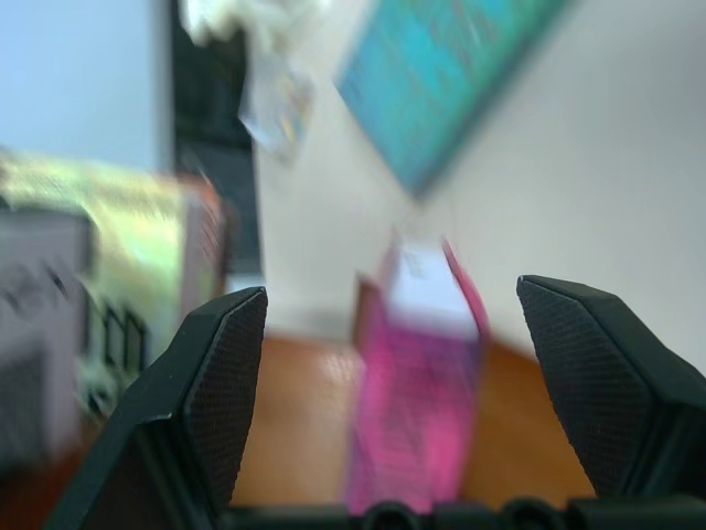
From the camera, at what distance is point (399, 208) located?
411 millimetres

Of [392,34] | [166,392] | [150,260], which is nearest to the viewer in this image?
[166,392]

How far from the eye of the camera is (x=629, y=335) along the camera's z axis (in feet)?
0.234

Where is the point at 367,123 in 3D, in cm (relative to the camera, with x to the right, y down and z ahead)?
(1.4, -13.0, 39.3)

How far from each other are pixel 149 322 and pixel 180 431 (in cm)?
15.6

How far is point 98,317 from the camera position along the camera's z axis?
202mm

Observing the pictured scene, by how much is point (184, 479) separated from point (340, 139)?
453mm

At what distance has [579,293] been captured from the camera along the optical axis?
84mm

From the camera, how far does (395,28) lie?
361 mm

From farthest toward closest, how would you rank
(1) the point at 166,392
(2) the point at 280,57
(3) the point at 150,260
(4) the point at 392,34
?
(2) the point at 280,57, (4) the point at 392,34, (3) the point at 150,260, (1) the point at 166,392

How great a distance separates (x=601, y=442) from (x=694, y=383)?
0.062ft

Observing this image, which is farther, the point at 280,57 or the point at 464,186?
the point at 280,57

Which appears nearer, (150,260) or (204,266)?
(150,260)

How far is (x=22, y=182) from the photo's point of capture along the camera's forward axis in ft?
0.671

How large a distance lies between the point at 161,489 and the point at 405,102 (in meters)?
0.345

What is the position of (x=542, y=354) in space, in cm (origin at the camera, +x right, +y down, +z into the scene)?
(4.3, 2.0, 9.9)

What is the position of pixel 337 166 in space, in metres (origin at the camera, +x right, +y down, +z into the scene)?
(-0.017, -0.113, 0.488)

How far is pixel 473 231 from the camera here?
34.6 centimetres

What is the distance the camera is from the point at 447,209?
1.203ft

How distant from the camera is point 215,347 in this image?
74 millimetres

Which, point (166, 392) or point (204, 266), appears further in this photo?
point (204, 266)

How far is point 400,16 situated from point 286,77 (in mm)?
239

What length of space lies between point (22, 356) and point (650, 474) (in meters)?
0.156
